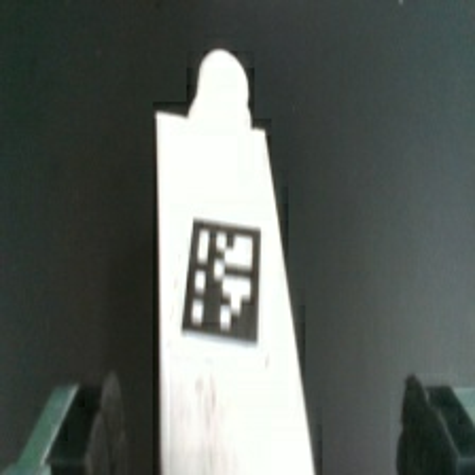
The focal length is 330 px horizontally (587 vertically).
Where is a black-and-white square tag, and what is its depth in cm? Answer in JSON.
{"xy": [221, 300], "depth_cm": 8.8}
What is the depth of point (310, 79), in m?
0.17
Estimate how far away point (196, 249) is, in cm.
9.2
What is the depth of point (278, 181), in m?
0.15
